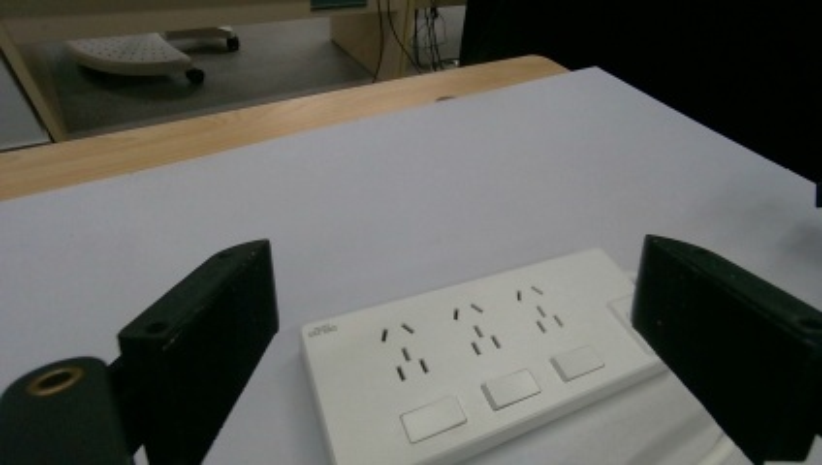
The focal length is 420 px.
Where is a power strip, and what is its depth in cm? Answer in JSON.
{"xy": [446, 369], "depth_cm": 21.7}
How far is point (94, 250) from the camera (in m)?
0.27
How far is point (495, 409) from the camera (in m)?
0.20
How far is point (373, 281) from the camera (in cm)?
28.2
